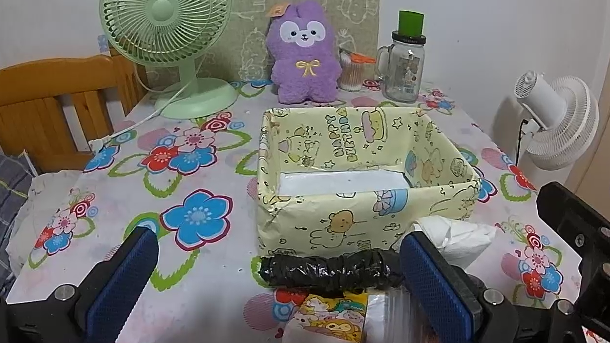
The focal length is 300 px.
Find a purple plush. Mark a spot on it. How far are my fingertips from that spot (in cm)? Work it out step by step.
Where the fingertips would meet: pixel (277, 222), depth ≈ 13.1 cm
Purple plush: pixel (304, 57), depth ≈ 55.7 cm
Ahead = object depth − fingertip depth = 55.7 − 13.1 = 42.6 cm
Right of the fingertips ≈ 5.2 cm
Down from the fingertips ≈ -20.0 cm
Distance = √(ahead² + right² + down²) = √(42.6² + 5.2² + (-20.0)²) = 47.3 cm
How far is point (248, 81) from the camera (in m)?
0.69
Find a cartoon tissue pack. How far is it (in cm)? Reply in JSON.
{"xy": [328, 326], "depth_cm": 17.4}
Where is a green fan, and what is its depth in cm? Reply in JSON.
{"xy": [167, 18], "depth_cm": 40.7}
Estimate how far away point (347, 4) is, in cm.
61.4
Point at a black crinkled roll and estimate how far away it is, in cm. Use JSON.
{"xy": [328, 271], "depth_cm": 21.8}
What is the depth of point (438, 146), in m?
0.29
